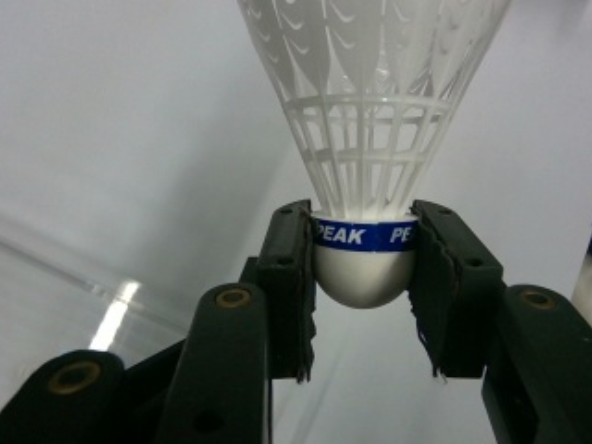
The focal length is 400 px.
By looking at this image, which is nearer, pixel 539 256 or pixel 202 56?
pixel 539 256

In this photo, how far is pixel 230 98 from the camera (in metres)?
0.278

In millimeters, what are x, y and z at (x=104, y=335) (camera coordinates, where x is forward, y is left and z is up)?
(255, 118, -70)

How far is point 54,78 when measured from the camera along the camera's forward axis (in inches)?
11.11

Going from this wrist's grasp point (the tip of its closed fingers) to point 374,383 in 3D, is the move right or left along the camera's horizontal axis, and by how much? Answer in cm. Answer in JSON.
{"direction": "right", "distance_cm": 3.2}

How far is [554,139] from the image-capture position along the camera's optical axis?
0.270 metres

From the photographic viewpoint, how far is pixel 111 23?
0.946ft

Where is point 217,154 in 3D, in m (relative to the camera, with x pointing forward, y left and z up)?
(0.272, 0.052, 0.045)

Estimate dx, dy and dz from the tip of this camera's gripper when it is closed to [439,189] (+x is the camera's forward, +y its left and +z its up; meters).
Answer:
(0.153, -0.080, 0.029)

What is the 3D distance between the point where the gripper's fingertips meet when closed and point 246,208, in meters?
0.162

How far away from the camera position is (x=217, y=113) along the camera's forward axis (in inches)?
10.89

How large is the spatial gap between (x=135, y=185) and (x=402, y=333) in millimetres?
197

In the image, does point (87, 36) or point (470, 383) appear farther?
point (87, 36)

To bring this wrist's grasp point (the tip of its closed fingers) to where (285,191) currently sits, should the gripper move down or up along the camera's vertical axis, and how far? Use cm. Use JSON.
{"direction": "up", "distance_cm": 2.8}

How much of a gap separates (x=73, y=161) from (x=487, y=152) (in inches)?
10.97

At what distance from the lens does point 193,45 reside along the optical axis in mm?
285

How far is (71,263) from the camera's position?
26.3 centimetres

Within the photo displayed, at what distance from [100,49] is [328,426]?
0.292m

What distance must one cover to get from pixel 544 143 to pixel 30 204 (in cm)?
34.8

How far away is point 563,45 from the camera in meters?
0.281

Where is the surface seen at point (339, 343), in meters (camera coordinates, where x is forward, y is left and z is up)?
(0.252, -0.028, -0.076)

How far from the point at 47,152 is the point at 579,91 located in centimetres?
37.2

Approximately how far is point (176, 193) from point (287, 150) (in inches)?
3.07

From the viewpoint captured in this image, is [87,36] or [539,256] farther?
[87,36]

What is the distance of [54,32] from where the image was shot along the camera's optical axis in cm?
28.8
